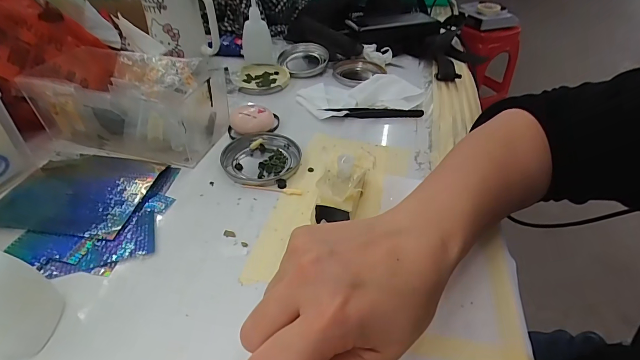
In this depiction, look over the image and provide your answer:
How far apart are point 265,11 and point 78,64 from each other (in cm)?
31.3

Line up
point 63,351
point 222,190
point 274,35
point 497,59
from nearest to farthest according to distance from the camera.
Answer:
point 63,351
point 222,190
point 274,35
point 497,59

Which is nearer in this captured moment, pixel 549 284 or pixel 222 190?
pixel 222 190

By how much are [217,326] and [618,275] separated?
138.4 centimetres

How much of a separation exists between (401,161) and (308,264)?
236mm

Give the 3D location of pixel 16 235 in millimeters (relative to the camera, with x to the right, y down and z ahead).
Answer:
(-237, 43, 271)

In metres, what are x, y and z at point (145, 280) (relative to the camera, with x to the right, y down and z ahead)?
(-0.126, 0.072, 0.250)

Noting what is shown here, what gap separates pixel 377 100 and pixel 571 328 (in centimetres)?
117.3

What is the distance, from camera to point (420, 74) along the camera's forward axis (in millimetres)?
540

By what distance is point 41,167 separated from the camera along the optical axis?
0.34 m

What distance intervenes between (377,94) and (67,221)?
360 millimetres

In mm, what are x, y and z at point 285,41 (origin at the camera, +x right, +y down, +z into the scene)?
(-57, -230, 576)

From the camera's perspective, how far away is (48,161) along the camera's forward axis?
347 mm

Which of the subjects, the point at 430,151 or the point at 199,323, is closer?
the point at 199,323

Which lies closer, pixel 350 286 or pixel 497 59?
pixel 350 286

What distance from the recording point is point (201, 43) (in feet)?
1.66

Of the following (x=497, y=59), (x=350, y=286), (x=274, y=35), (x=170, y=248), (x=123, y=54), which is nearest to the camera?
(x=350, y=286)

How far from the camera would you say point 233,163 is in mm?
353

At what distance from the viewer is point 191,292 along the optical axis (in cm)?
24.3

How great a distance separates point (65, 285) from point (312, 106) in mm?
308

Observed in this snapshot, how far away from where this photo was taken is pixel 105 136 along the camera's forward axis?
356 mm

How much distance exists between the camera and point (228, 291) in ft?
0.81

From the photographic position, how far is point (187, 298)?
0.24 metres
